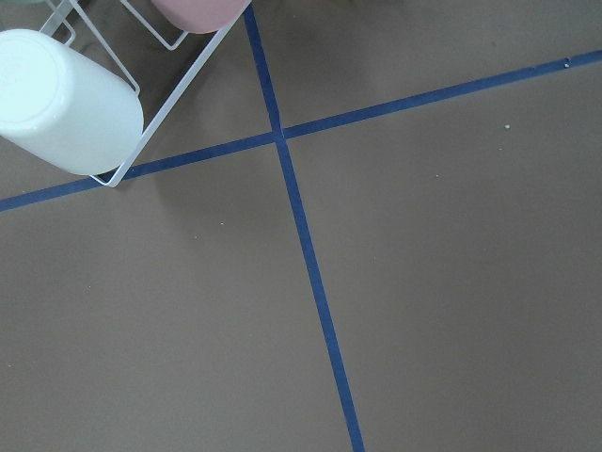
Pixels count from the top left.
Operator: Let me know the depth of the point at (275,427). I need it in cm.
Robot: roughly 38.1 centimeters
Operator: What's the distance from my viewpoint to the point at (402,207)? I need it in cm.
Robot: roughly 38.7 centimeters
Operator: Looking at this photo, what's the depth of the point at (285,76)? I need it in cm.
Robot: roughly 39.0 centimeters
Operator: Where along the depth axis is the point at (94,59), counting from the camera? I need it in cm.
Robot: roughly 38.8 centimeters
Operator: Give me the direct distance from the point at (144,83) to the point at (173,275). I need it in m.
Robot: roughly 0.172 meters
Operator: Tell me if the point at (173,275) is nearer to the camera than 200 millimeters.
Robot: nope
